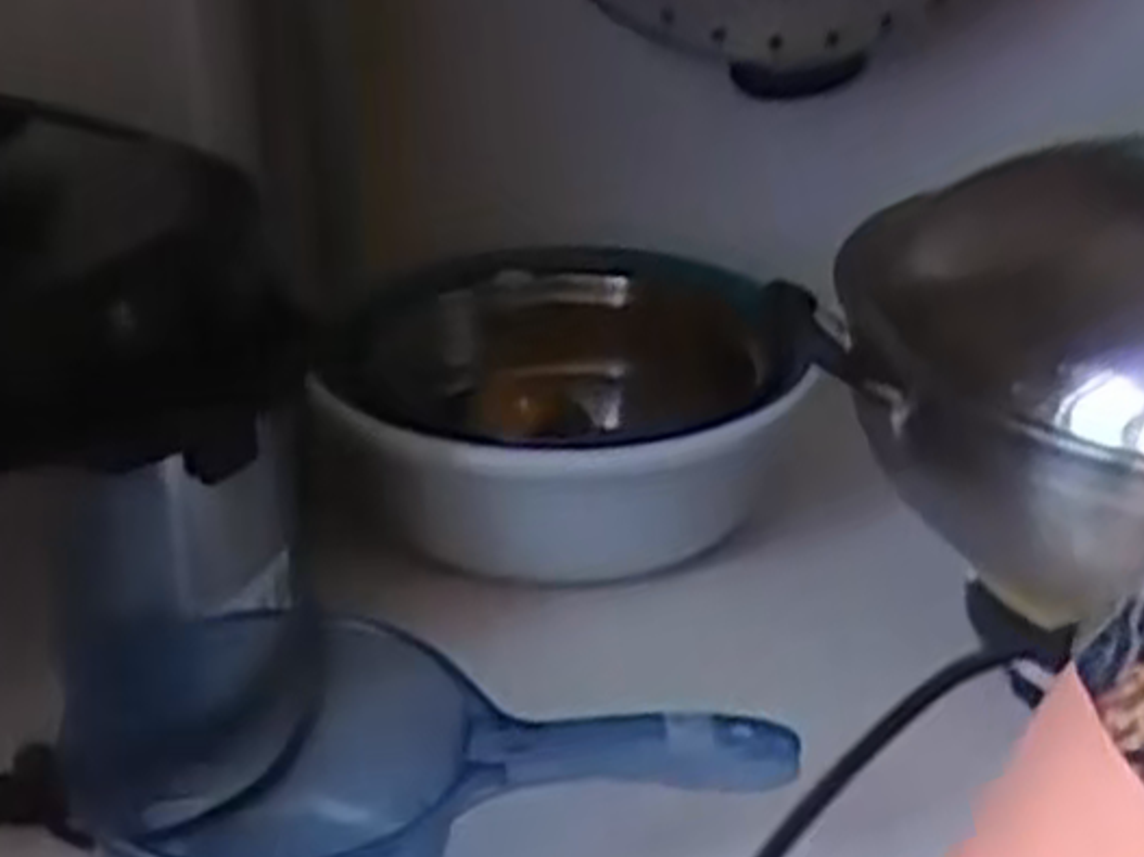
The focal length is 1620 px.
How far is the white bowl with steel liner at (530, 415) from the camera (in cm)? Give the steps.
Edges: (306, 384), (817, 384)
Real span ≈ 28.6 cm
Span in the image = 817 - 306 = 511 px
Depth = focal length · real span / span in the image = 1620 · 28.6 / 511 = 90.7 cm
